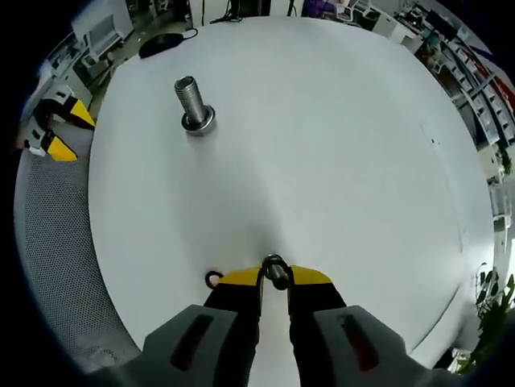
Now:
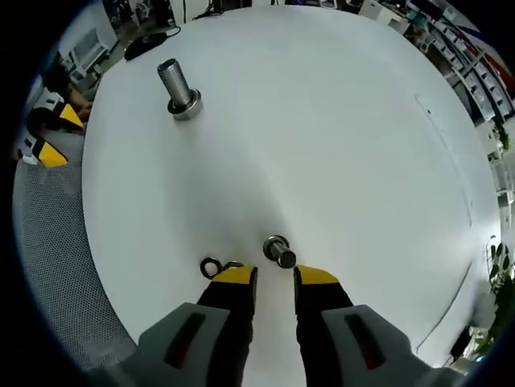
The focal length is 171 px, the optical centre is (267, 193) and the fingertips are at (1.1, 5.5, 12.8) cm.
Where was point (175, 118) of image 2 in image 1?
[188, 134]
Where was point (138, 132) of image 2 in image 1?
[148, 140]
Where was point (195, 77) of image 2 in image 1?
[209, 90]
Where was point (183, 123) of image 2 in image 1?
[195, 140]
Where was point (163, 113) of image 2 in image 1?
[175, 124]
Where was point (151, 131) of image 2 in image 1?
[163, 141]
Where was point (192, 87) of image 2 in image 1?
[207, 104]
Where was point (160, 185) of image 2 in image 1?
[170, 197]
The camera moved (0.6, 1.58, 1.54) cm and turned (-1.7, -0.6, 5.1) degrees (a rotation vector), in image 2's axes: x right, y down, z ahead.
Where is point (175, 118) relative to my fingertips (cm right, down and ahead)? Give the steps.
Same point in image 1: (188, 134)
Lens distortion: too large to triangulate
Depth: about 15.4 cm
Right of the camera: about -10.0 cm
Down from the camera: about -8.1 cm
Offset = (right, down, depth) - fingertips = (-10.0, -8.1, 15.4) - (1.1, 5.5, 12.8) = (-11.1, -13.6, 2.6) cm
Between the fingers? no
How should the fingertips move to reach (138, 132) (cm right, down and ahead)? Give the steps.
Same point in image 1: (148, 140)
Lens distortion: too large to triangulate
Depth: about 15.0 cm
Right of the camera: about -15.5 cm
Down from the camera: about -7.2 cm
Offset = (right, down, depth) - fingertips = (-15.5, -7.2, 15.0) - (1.1, 5.5, 12.8) = (-16.6, -12.7, 2.2) cm
Between the fingers? no
